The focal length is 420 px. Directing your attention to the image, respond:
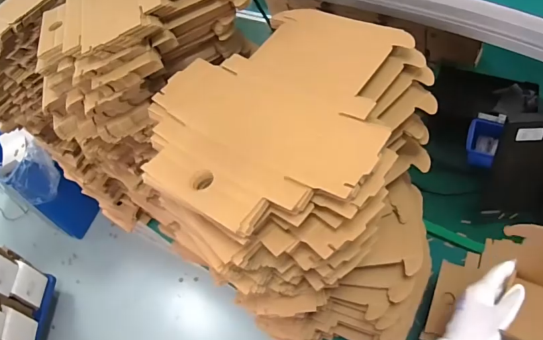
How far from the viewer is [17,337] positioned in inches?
59.17

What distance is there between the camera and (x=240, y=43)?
549 mm

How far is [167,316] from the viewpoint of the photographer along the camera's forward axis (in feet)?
5.55

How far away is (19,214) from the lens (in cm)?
219.8

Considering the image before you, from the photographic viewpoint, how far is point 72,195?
2.04m

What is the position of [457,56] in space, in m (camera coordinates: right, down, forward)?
(0.505, -0.316, 1.026)

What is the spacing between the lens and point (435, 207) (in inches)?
31.15

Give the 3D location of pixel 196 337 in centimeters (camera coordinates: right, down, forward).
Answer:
(-32.9, 69.2, 162.0)

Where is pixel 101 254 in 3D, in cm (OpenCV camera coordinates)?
(-87.8, 42.7, 197.0)

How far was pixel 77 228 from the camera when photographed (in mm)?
2027

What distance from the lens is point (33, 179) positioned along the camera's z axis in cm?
162.8

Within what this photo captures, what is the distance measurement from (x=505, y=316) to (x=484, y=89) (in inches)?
27.68

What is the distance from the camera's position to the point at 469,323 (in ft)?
1.20
